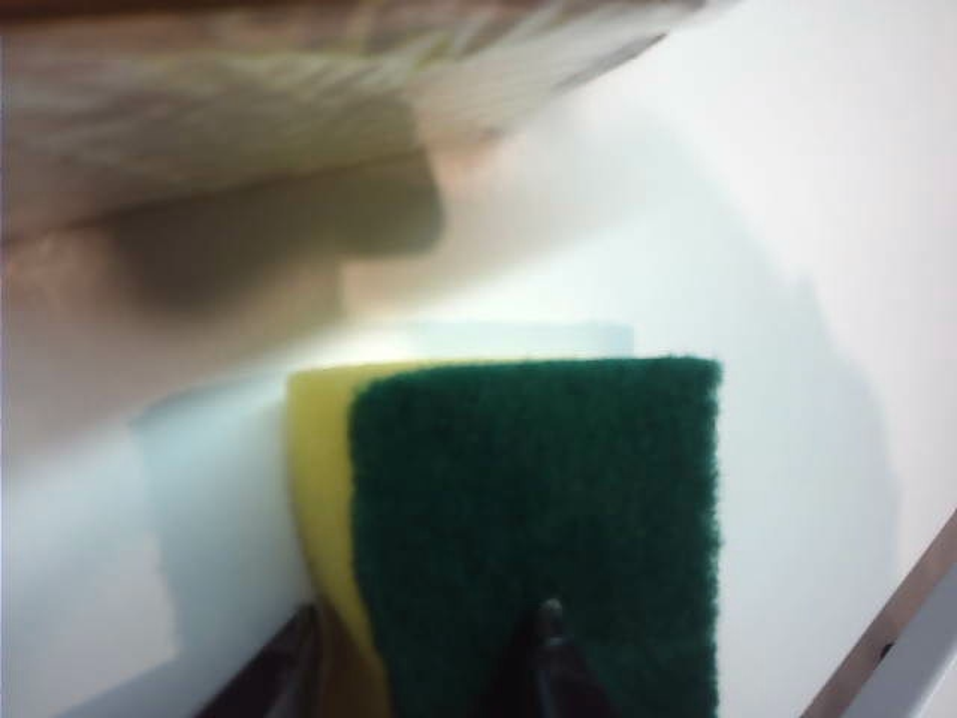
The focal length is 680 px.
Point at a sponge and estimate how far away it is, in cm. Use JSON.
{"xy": [467, 494], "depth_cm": 8.7}
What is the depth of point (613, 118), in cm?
14.6
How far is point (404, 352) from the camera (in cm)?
11.6
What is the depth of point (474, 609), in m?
0.09
